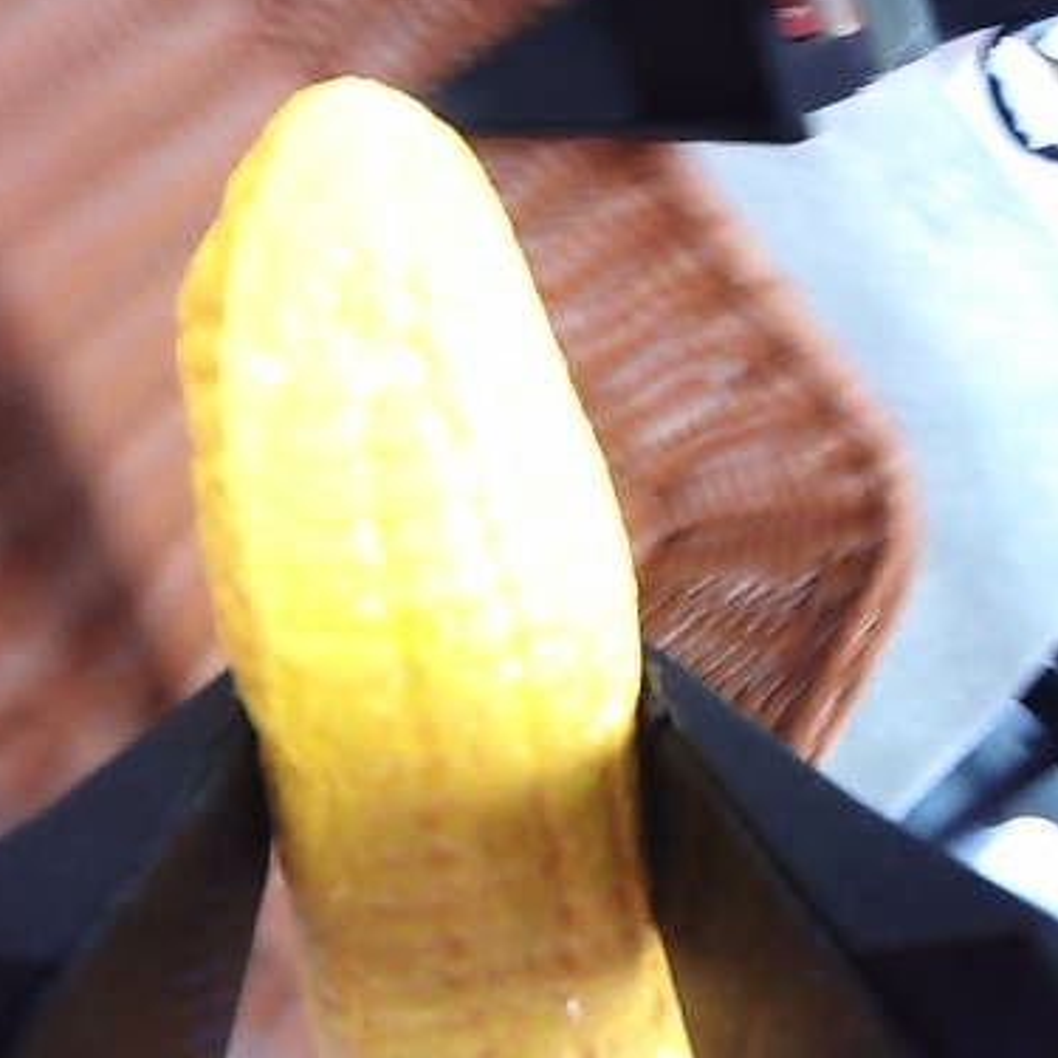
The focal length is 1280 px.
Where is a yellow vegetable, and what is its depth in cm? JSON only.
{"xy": [410, 514], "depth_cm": 9.9}
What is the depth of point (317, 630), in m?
0.101
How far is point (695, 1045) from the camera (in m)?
0.102
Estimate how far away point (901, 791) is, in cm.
46.8
